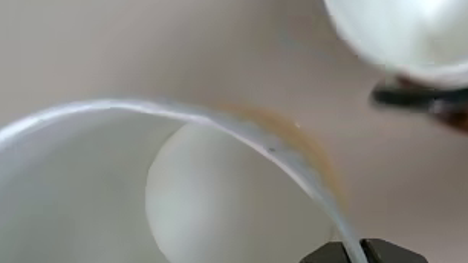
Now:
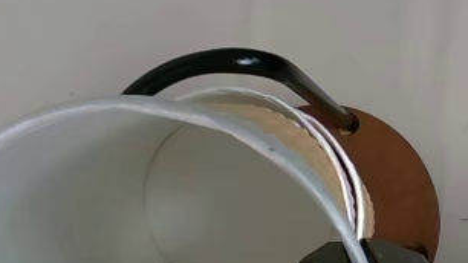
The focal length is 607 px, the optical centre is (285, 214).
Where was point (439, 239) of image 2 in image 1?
out of view
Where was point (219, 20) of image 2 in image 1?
out of view
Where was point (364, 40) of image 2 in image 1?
out of view
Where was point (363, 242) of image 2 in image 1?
on the gripper
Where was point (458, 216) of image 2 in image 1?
out of view
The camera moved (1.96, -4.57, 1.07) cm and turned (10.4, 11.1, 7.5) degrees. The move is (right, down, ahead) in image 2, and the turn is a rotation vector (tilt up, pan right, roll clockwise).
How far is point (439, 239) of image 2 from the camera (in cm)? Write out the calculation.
In image 1: out of view, so can't triangulate
Depth by eye ~ 27.0 cm
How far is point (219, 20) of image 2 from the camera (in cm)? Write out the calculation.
In image 1: out of view, so can't triangulate
Depth by eye ~ 29.3 cm
